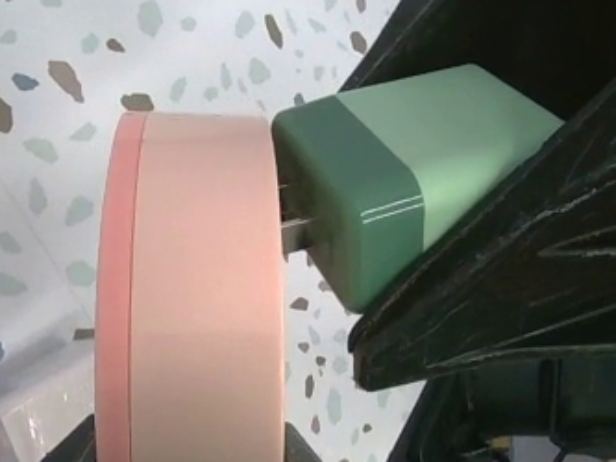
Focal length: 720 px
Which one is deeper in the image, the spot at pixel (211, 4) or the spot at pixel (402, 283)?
The spot at pixel (211, 4)
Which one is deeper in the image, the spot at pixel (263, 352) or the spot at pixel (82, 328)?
The spot at pixel (82, 328)
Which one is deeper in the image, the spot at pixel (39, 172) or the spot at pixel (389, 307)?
The spot at pixel (39, 172)
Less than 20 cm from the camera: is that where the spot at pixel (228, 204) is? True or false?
True
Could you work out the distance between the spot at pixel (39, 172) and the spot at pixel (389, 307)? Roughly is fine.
21 cm
